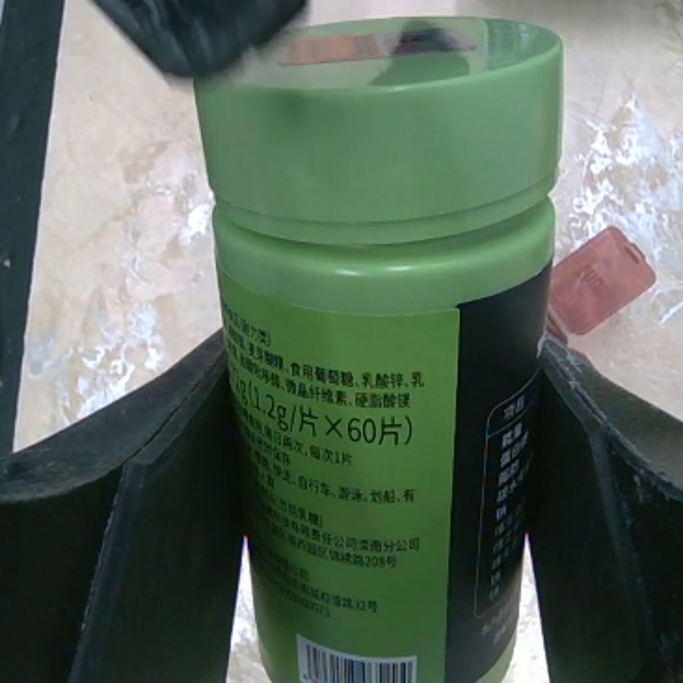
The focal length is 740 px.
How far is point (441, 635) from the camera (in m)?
0.112
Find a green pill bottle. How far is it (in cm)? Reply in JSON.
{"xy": [382, 153], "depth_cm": 7.8}
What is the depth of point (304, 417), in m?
0.094
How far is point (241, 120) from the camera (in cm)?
8.1
